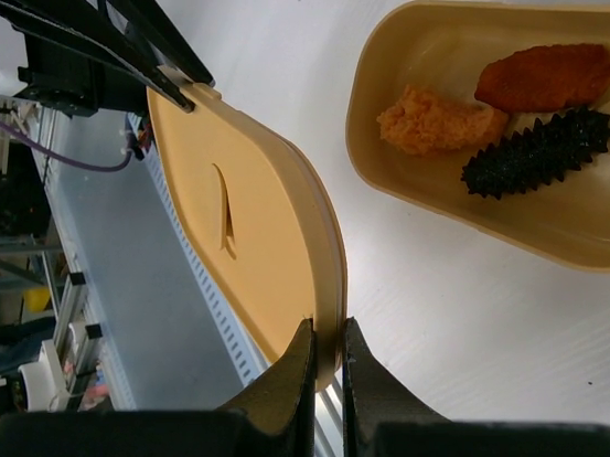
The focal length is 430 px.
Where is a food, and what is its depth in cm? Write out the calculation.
Location: (541, 77)
Edge pixels: (544, 47), (549, 111)
Size in pixels = sqrt((549 - 544)**2 + (111 - 47)**2) = 64 px
Real size ~ 3.2 cm
Depth = focal length * real size / size in pixels = 430 * 3.2 / 64 = 21.5 cm
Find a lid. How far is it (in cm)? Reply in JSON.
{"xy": [250, 201], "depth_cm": 15.9}
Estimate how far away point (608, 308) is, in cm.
21.5
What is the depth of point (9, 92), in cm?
42.9
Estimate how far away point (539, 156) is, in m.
0.205
